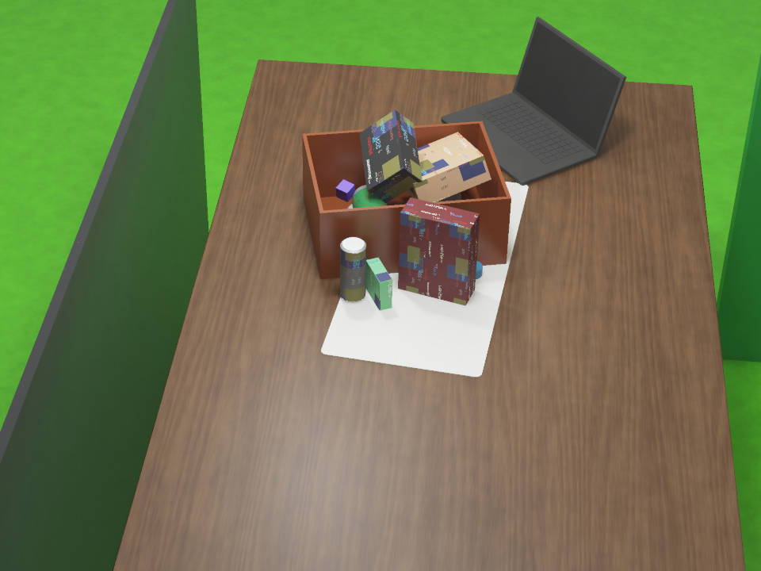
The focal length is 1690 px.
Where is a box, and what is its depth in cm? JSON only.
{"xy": [379, 284], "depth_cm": 344.0}
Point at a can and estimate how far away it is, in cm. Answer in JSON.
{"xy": [353, 269], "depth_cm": 344.2}
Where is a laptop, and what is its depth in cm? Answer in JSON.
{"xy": [549, 108], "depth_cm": 404.2}
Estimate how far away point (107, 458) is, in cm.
353.2
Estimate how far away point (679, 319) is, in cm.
347.9
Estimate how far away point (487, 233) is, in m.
3.556
